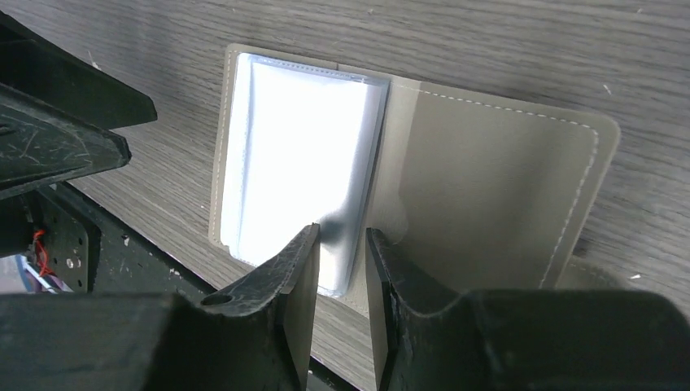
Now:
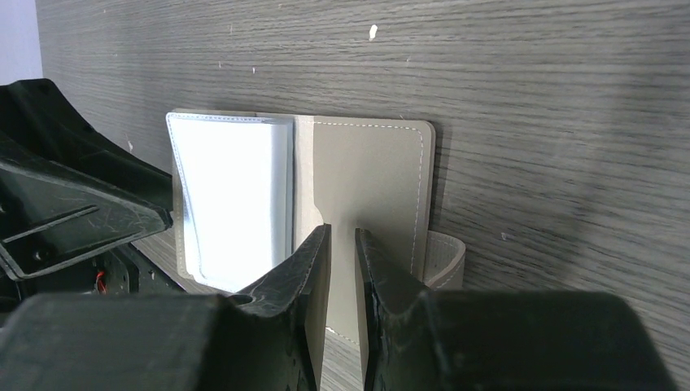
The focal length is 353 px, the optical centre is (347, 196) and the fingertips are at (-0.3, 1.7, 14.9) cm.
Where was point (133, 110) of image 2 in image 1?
[106, 19]
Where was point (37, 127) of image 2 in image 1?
out of view
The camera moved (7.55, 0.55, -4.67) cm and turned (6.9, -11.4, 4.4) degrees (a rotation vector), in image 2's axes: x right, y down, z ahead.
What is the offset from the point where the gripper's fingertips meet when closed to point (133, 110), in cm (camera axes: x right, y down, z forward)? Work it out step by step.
Same point in image 1: (106, 19)
Lens distortion: small
Corrected for the turn = (106, 19) rotated by (-6.9, 11.4, -4.4) degrees = (197, 98)
Disparity in x = 197 − 133 = 64 px
Pixels from centre = 197 − 347 = -150 px
Depth = (focal length × move right − pixels from centre × move ahead) ÷ disparity = (353 × 7.55 − (-150) × (-4.67)) ÷ 64 = (2665.15 − 700.5) ÷ 64 = 1964.65 ÷ 64 = 30.7 cm
Right of the camera ≈ -18.8 cm
Down from the camera ≈ -7.6 cm
Offset = (right, down, depth) − fingertips = (-18.8, -7.6, 30.7) − (-0.3, 1.7, 14.9) = (-18.5, -9.3, 15.8) cm
If I closed now, would that point be between the fingertips? no
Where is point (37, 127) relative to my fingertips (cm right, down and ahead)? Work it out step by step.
Same point in image 1: out of view, so can't triangulate
Estimated depth ≈ 20.5 cm
Right of the camera ≈ -18.2 cm
Down from the camera ≈ -4.1 cm
Offset = (right, down, depth) − fingertips = (-18.2, -4.1, 20.5) − (-0.3, 1.7, 14.9) = (-17.9, -5.8, 5.6) cm
If I closed now, would that point be between the fingertips? no
